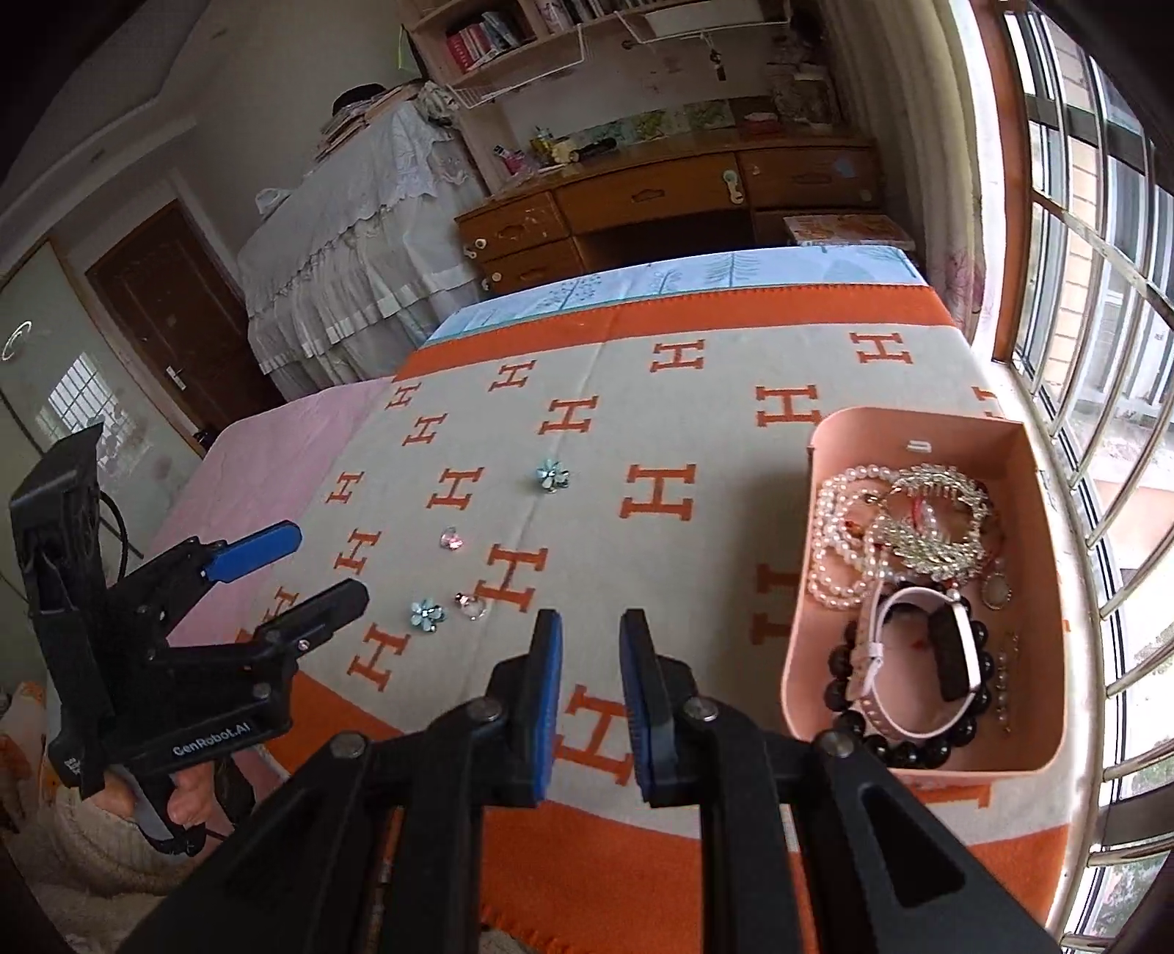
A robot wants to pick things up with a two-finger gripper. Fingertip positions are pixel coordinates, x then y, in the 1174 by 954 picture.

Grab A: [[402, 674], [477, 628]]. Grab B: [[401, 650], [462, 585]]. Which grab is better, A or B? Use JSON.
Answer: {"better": "B", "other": "misses"}

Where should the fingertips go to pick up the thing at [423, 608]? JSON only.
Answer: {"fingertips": [[414, 644], [449, 594]]}

